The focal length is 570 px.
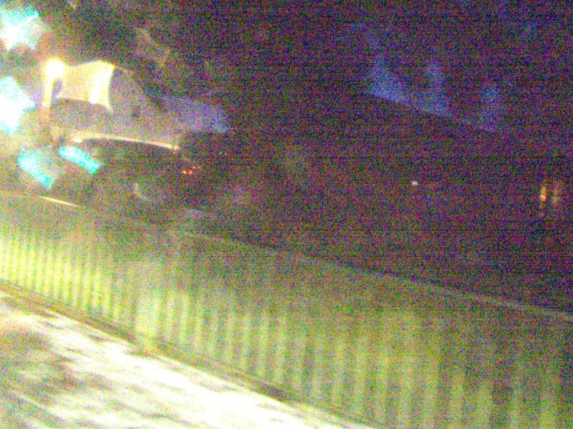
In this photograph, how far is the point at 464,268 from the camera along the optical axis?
26.9ft

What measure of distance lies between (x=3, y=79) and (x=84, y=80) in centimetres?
120

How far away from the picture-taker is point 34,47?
6.14 meters

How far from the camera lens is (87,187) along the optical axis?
32.8 ft

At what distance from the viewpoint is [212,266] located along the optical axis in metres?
9.45

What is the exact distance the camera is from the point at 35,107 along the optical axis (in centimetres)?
701

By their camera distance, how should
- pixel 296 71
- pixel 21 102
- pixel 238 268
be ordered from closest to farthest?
pixel 21 102 < pixel 296 71 < pixel 238 268

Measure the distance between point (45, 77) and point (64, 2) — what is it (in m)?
0.74

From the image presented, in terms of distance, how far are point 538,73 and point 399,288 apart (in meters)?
2.77

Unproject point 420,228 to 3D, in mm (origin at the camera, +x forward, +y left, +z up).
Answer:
(7592, -1819, -179)

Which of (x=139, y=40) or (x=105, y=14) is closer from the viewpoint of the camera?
(x=105, y=14)

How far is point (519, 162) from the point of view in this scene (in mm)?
5932

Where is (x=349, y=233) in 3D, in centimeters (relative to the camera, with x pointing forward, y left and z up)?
(657, -74, -21)

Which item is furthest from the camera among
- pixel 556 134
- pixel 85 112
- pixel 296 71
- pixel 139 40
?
pixel 85 112

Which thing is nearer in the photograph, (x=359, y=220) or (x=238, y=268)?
(x=359, y=220)

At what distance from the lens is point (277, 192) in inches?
372

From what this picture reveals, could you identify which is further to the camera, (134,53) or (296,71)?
(134,53)

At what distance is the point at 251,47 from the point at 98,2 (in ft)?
9.43

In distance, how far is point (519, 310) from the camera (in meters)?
6.91

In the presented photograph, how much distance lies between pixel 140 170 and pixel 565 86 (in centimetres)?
641

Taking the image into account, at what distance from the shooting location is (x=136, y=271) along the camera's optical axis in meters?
8.74

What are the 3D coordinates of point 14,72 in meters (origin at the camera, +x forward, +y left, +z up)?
(7.25, 3.07, 1.59)

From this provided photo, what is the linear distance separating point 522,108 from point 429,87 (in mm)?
1270
